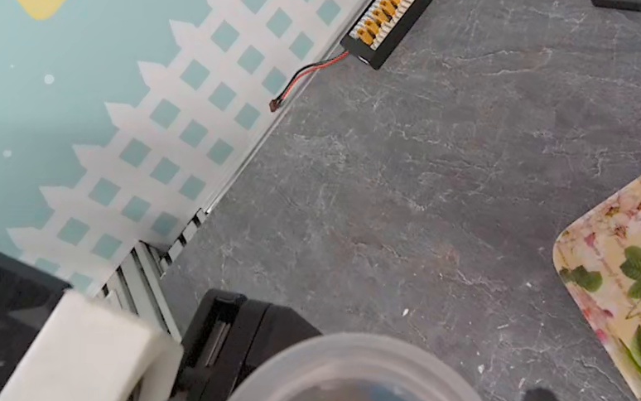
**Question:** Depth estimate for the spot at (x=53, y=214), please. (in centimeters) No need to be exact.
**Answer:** 73 centimeters.

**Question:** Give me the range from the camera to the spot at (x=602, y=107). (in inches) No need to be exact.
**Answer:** 18 inches.

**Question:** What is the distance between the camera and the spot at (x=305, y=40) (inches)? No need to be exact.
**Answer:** 30 inches.

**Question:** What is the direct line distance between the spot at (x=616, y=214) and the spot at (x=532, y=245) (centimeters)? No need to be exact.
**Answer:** 7 centimeters.

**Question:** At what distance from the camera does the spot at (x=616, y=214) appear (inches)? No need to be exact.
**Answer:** 17 inches.

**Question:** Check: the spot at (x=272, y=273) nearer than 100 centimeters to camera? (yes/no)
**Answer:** Yes.

